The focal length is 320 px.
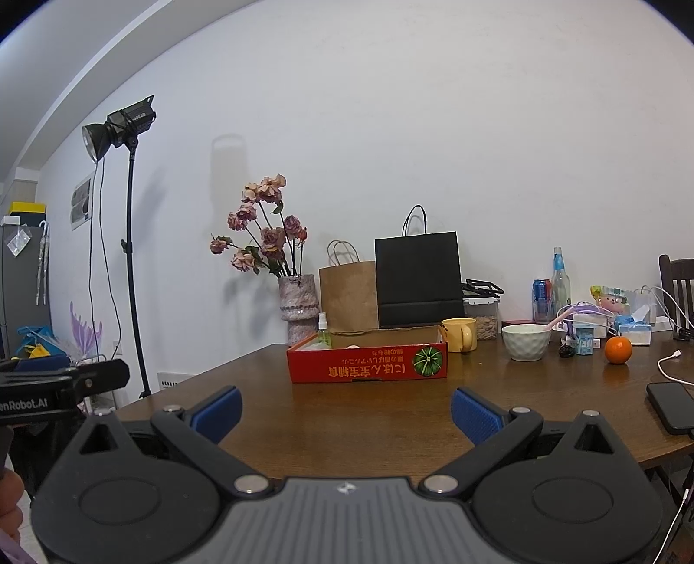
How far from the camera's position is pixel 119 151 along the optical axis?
56.74 inches

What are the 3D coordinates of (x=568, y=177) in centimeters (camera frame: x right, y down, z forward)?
(75.2, -46.4, 84.4)

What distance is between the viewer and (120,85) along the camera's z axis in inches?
56.59

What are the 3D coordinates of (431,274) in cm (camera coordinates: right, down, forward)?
(24.5, -11.3, 92.7)

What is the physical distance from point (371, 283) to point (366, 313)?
94mm

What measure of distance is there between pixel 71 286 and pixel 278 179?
2052 mm

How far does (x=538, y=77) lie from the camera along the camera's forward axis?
31.84 inches

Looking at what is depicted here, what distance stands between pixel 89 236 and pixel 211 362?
1345 mm

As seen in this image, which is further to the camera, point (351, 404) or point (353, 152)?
point (353, 152)

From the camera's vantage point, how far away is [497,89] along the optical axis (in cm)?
87.1

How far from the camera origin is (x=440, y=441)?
0.36m

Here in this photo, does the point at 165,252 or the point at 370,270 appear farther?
the point at 165,252

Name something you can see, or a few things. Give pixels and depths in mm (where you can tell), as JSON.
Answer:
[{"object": "small spray bottle", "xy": [323, 332], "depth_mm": 822}, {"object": "orange", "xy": [618, 349], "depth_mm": 482}, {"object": "shallow red cardboard box", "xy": [368, 362], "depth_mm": 636}, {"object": "white bowl", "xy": [526, 342], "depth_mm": 615}, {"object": "phone", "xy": [670, 412]}, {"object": "yellow mug", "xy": [461, 334], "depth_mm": 785}]

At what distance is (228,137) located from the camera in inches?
47.44

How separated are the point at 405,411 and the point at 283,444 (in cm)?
19.2

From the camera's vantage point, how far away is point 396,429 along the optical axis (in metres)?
0.42

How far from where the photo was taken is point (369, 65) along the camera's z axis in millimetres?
995

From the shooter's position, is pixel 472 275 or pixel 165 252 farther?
pixel 165 252
